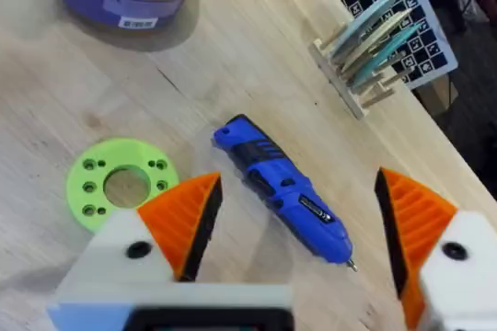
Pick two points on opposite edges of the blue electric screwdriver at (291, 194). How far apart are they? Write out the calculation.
Actual size ≈ 5.3 cm
Opposite edges: (273, 212), (309, 179)
Size in the image = sqrt((309 - 273)^2 + (212 - 179)^2) = 49 px
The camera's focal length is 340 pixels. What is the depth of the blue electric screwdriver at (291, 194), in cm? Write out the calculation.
Depth = focal length * actual size / size in the image = 340 * 5.3 / 49 = 36.8 cm
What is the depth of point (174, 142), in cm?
34.3
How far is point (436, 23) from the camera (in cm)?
132.8
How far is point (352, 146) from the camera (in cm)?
47.5
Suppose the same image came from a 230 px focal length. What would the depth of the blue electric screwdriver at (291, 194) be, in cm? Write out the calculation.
Depth = focal length * actual size / size in the image = 230 * 5.3 / 49 = 24.9 cm
